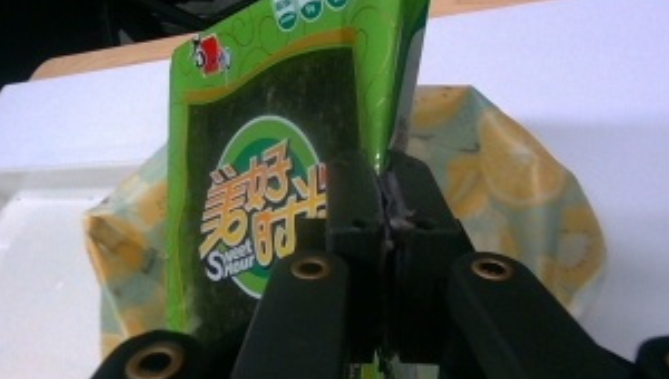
Input: What's the straight distance from the point at column 228, row 288 over to the green snack packet at pixel column 288, row 128?
Output: 0.055 m
Input: depth from camera for the green snack packet at pixel column 288, row 128
Output: 0.139 m
Input: What's farther from the viewpoint: the point at column 228, row 288 or the point at column 656, row 148?
Output: the point at column 656, row 148
Input: Need depth of the point at column 594, row 56 from the camera.
Output: 0.333 m
Input: Does the point at column 25, row 360 appear deeper in the image than the point at column 311, row 293?
Output: yes
Input: How far is the point at column 594, row 56 from the point at column 311, row 293?
Output: 0.339 m
Input: Distance of the point at column 208, row 244 from the lens?
Output: 0.167 m
